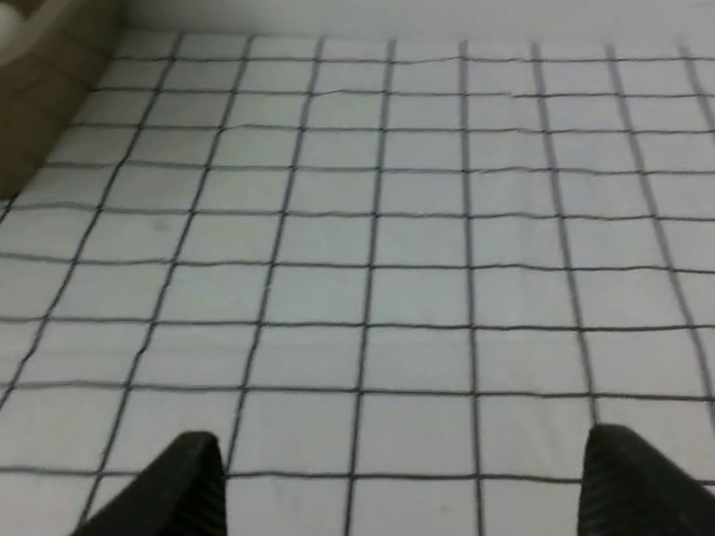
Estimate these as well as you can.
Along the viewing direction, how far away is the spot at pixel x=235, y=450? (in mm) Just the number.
363
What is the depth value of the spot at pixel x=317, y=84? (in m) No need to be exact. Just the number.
0.61
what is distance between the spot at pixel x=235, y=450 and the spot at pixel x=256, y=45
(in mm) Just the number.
357
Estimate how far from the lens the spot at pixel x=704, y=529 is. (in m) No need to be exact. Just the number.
0.09
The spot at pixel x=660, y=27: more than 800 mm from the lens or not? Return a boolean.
False
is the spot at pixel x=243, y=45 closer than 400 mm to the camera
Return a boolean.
False
